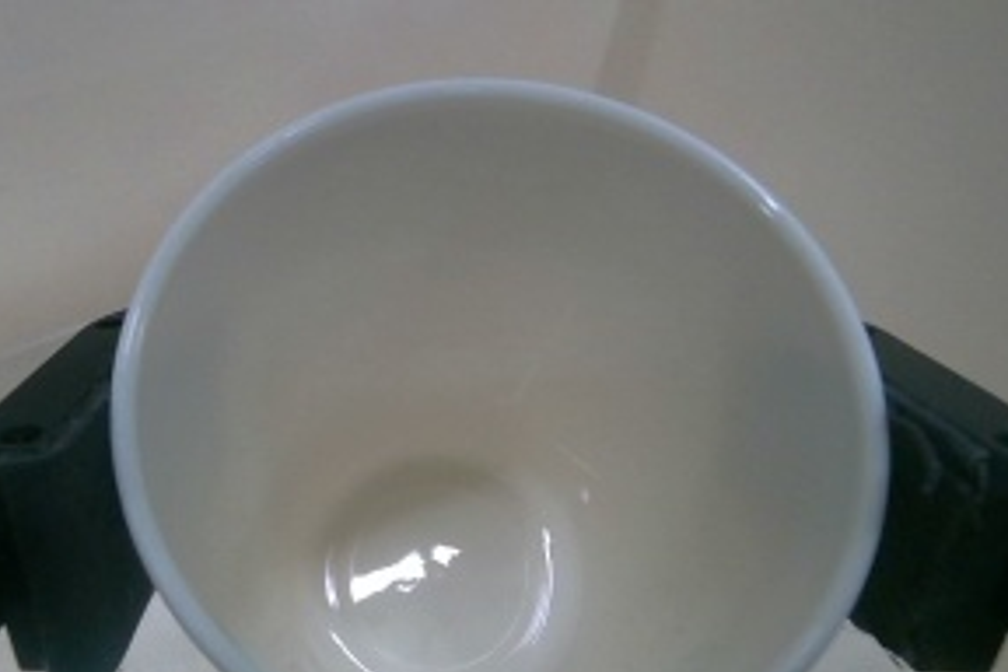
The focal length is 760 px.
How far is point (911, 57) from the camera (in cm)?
23.4
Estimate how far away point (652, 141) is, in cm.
9.2
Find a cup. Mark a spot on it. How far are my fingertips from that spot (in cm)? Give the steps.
Where the fingertips would meet: at (457, 387), depth ≈ 10.8 cm
Cup: at (498, 435), depth ≈ 14.0 cm
Ahead = object depth − fingertip depth = 14.0 − 10.8 = 3.2 cm
Right of the fingertips ≈ 0.9 cm
Down from the fingertips ≈ 0.7 cm
Distance = √(ahead² + right² + down²) = √(3.2² + 0.9² + 0.7²) = 3.4 cm
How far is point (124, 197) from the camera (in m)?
0.162
